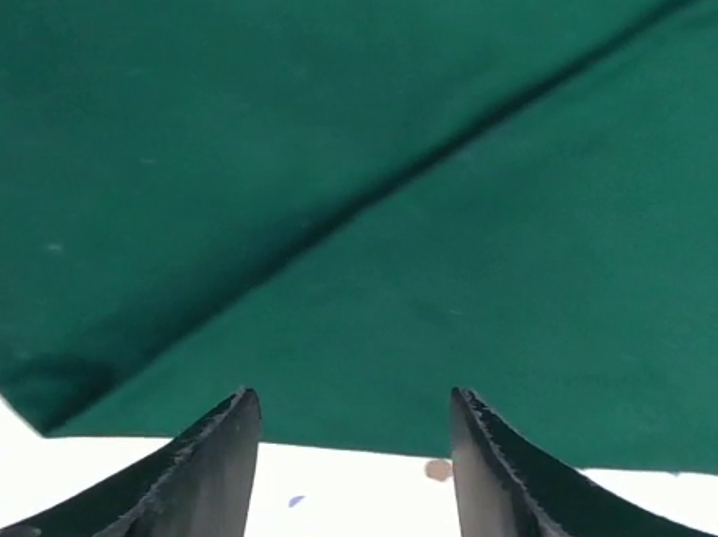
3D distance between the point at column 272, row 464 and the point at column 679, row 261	8.0 inches
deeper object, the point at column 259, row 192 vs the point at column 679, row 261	the point at column 679, row 261
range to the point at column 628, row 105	9.5 inches
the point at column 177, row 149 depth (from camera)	8.8 inches
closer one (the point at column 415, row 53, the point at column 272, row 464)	the point at column 415, row 53
